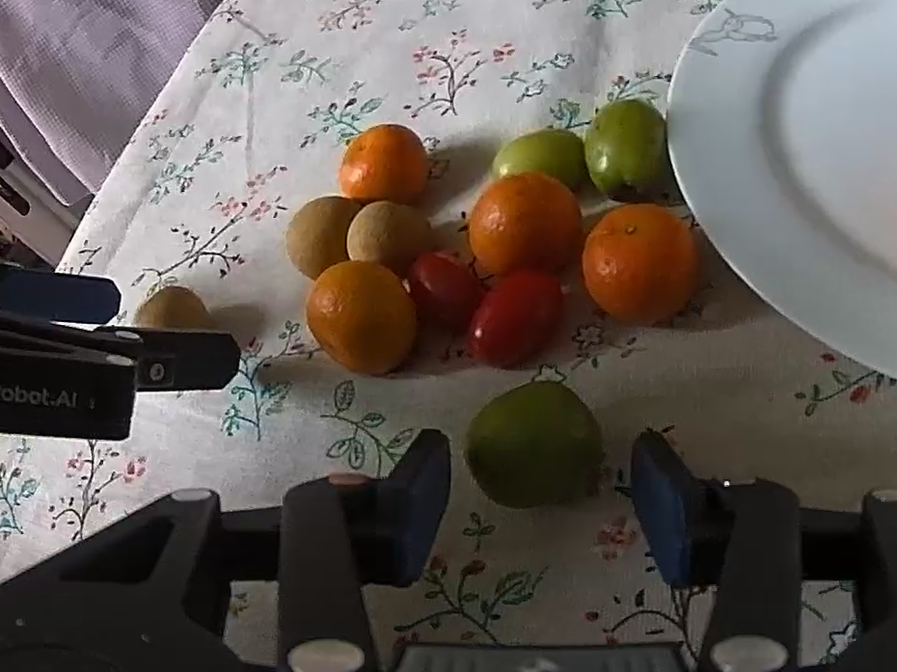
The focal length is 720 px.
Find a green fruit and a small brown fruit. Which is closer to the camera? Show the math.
Green fruit: at (532, 446), depth ≈ 15.7 cm
Small brown fruit: at (317, 233), depth ≈ 22.9 cm
Comparison: 15.7 < 22.9
Closer to the camera: green fruit
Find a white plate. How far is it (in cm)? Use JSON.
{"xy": [811, 90], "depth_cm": 22.6}
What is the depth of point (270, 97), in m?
0.331
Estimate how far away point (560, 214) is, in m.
0.203
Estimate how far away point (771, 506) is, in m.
0.087
